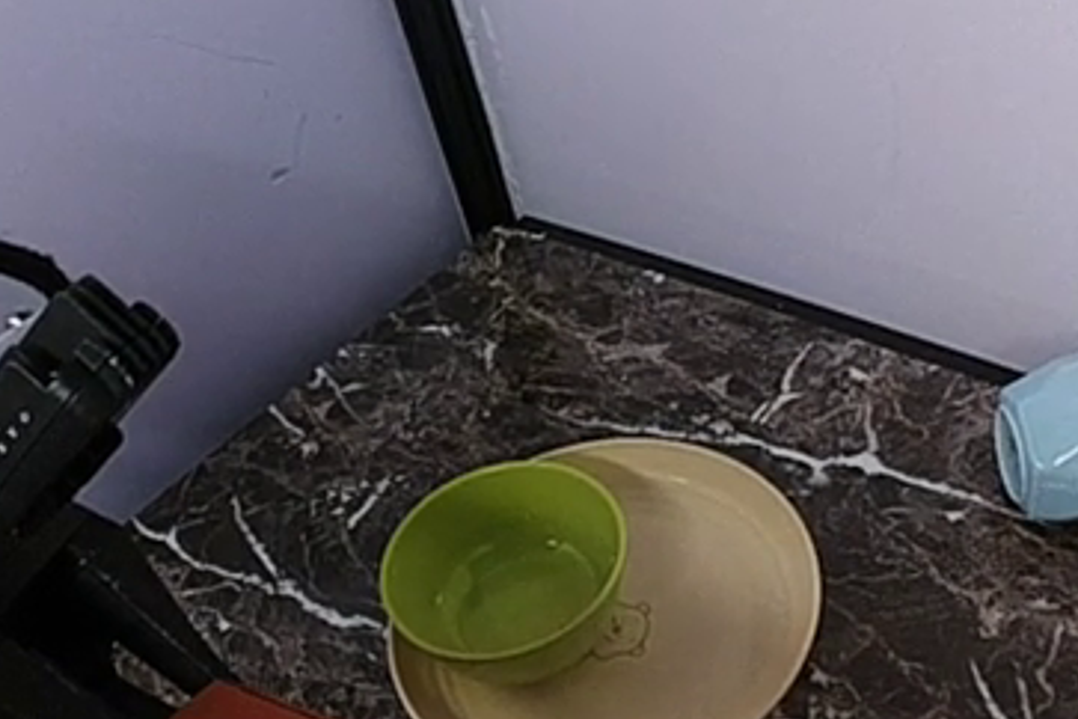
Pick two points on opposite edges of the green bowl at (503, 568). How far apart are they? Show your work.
Physical size ≈ 11.0 cm
Opposite edges: (381, 570), (622, 570)
Apparent size = 622 - 381 = 241 px
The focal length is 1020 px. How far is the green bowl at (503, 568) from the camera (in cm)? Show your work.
Depth = focal length · physical size / apparent size = 1020 · 11.0 / 241 = 46.6 cm
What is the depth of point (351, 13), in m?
0.690
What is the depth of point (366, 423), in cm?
62.7
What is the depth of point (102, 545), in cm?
24.1
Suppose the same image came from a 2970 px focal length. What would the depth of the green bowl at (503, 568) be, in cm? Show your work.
Depth = focal length · physical size / apparent size = 2970 · 11.0 / 241 = 135.6 cm
